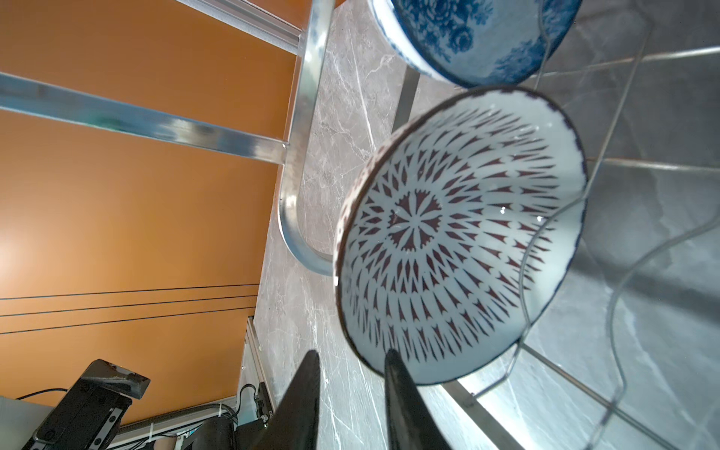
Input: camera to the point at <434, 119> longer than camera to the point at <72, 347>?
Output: no
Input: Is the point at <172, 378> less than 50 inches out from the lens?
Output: yes
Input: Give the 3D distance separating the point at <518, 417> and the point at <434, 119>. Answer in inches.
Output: 7 inches
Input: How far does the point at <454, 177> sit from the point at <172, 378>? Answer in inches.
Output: 36 inches
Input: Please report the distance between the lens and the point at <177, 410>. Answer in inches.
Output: 29 inches
